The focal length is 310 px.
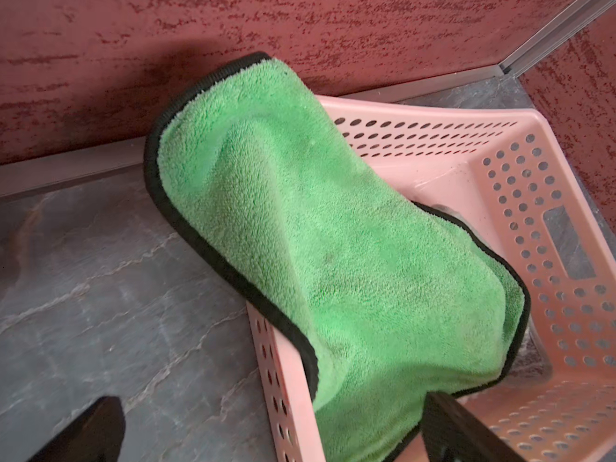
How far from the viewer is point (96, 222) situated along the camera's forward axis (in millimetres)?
197

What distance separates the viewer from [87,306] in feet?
0.594

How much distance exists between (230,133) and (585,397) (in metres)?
0.350

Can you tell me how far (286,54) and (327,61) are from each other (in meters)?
0.057

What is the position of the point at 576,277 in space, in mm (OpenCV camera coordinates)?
(265, 44, 345)

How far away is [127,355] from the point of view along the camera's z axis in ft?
0.602

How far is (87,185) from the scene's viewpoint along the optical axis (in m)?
0.201

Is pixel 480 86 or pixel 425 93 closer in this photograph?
pixel 425 93

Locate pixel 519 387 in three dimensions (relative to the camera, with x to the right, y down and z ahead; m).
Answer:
(0.188, 0.132, 0.307)

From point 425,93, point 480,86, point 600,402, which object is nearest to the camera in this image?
point 600,402

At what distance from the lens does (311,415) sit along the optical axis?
0.147 metres

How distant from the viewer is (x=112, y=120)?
0.713 ft

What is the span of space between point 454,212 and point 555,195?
0.093 m

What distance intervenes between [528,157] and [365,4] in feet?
0.777

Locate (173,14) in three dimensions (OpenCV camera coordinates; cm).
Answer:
(-7.7, -11.6, 17.2)

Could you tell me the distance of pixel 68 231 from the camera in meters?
0.187

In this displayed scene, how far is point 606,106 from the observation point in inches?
21.70

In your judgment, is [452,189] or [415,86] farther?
[415,86]

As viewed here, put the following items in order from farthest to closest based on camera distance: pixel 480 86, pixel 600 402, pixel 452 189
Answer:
1. pixel 480 86
2. pixel 452 189
3. pixel 600 402

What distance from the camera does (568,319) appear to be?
35.0cm

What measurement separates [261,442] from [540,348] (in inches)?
11.28

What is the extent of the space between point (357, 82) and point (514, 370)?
318 mm

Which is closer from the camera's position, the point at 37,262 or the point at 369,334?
the point at 37,262
